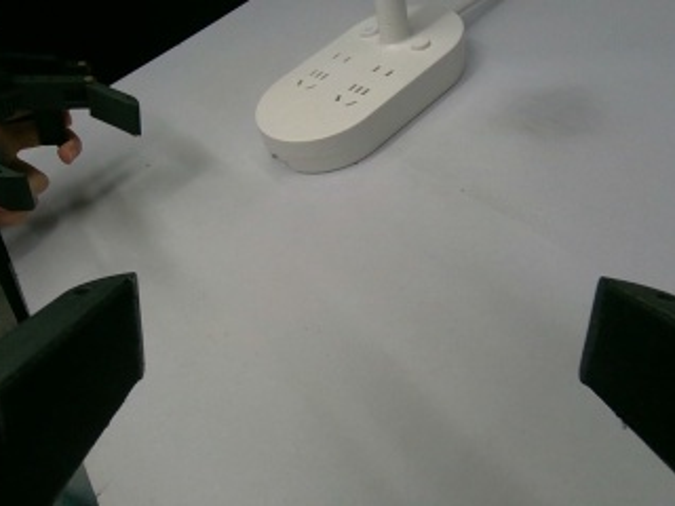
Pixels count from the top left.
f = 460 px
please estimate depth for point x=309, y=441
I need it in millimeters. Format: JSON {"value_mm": 211}
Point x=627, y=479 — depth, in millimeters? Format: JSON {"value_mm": 174}
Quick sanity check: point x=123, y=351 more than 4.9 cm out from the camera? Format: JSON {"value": true}
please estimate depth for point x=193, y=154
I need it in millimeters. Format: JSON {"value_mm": 379}
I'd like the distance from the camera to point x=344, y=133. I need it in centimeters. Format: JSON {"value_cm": 29.9}
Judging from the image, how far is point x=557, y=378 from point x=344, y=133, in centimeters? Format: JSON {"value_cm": 18.7}
